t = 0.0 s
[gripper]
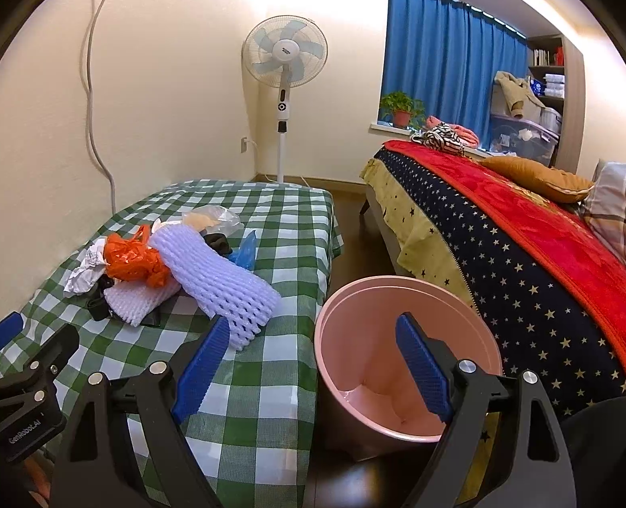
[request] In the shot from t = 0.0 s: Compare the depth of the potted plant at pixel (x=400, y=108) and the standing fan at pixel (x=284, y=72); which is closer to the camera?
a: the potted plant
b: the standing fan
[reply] b
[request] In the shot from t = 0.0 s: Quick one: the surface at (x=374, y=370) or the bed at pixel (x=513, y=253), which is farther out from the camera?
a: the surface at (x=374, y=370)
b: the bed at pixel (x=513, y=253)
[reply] a
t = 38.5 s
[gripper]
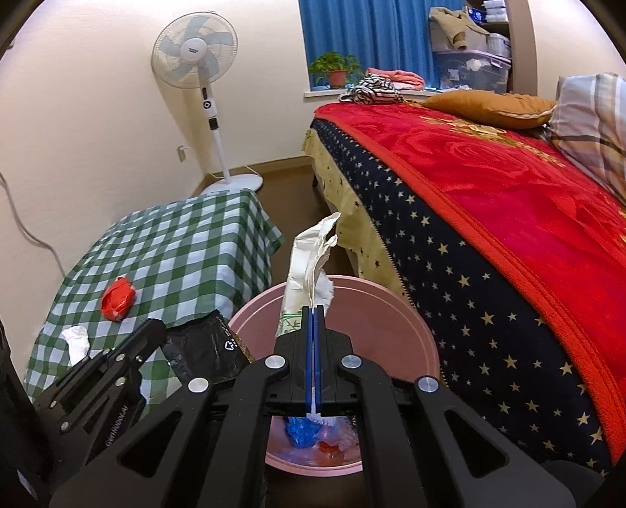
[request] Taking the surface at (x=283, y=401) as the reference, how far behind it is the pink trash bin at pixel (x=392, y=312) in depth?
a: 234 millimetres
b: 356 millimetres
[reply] a
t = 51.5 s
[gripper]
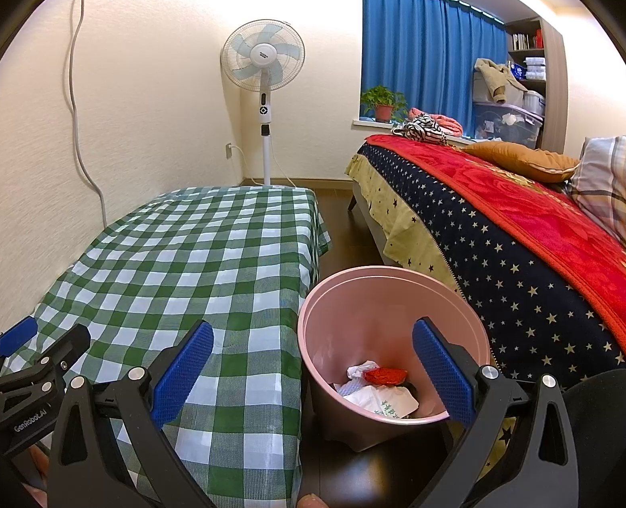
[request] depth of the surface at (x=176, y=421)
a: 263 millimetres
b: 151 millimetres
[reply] b
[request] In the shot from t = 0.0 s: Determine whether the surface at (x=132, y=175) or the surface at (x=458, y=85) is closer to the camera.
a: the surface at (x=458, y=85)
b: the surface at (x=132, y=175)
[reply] b
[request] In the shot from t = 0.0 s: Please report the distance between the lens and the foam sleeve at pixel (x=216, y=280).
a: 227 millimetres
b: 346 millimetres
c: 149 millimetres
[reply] a
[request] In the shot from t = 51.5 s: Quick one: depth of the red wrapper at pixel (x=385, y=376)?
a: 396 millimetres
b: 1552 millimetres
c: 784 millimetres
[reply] a
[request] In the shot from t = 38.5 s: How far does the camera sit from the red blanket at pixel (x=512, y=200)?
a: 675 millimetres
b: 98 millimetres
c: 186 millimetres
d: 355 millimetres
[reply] c
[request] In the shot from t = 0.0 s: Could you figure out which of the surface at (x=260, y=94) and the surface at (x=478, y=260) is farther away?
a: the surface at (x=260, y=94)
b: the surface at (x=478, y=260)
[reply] a
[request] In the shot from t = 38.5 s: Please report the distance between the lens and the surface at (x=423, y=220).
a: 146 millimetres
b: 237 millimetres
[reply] b
